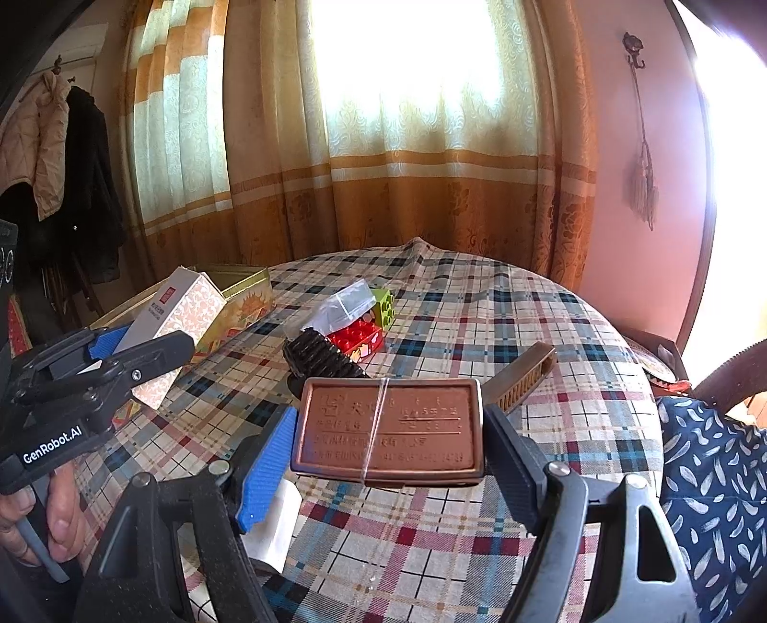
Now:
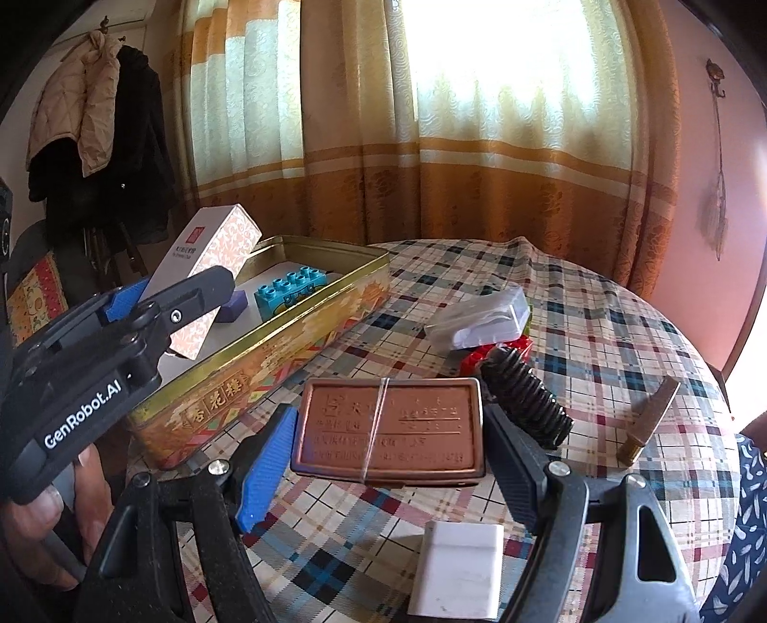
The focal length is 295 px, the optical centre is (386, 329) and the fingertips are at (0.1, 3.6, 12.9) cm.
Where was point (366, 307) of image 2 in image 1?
[248, 318]
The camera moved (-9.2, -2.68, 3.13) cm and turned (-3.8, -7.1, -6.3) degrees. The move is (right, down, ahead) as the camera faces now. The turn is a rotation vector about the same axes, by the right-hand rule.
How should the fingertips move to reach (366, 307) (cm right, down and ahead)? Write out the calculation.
Match in image 1: (248, 318)
Lens distortion: too large to triangulate
Depth ≈ 28.6 cm
Right of the camera = (x - centre x) · depth / focal length = (366 - 386) · 28.6 / 295 = -1.9 cm
Down from the camera = (y - centre y) · depth / focal length = (307 - 329) · 28.6 / 295 = -2.1 cm
From the fingertips = (right, down, depth) - fingertips = (-1.9, -2.1, 28.6) - (0.1, 3.6, 12.9) = (-2.0, -5.7, 15.7) cm
Is that point where the fingertips would close? no
